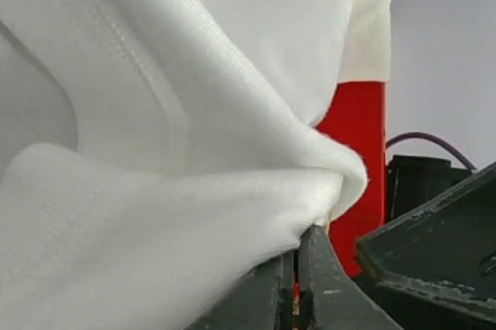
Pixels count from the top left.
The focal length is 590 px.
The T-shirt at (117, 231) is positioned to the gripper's left.
